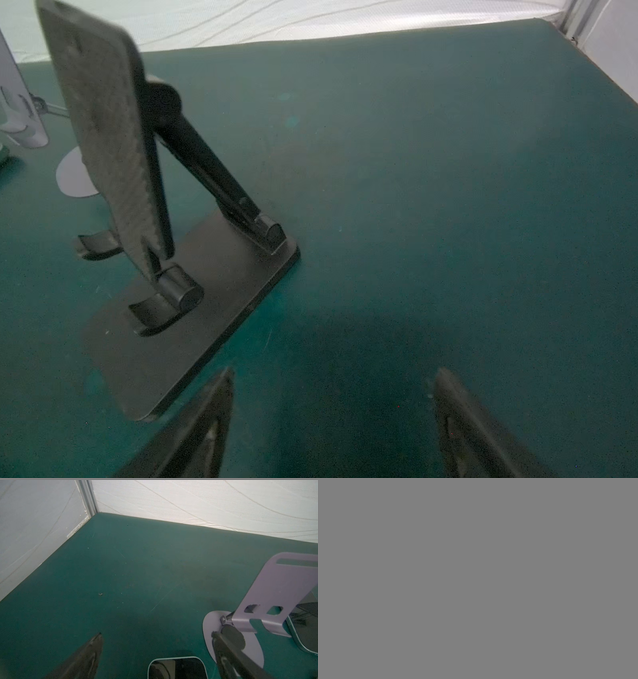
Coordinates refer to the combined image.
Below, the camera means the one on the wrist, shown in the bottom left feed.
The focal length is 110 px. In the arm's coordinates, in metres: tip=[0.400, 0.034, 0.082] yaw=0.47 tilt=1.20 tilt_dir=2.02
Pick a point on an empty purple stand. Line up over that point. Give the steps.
Empty purple stand: at (275, 600)
Going straight down, the gripper lands at: (152, 656)
Offset right in the image ≈ 0.123 m
Offset up in the image ≈ 0.033 m
Image right, in the arm's axes = (cos(yaw), sin(yaw)) = (cos(0.47), sin(0.47)) = (0.892, 0.453)
Image up, in the arm's axes = (-sin(yaw), cos(yaw)) = (-0.453, 0.892)
Move = offset right × image right + offset up × image up = 0.123 × (0.892, 0.453) + 0.033 × (-0.453, 0.892) = (0.095, 0.085) m
Target = tip + move = (0.400, 0.034) + (0.095, 0.085) = (0.495, 0.119) m
Distance to move = √(0.095² + 0.085²) = 0.127 m
Lined up before the move (within 0.02 m)? 0.127 ≥ 0.02, so no
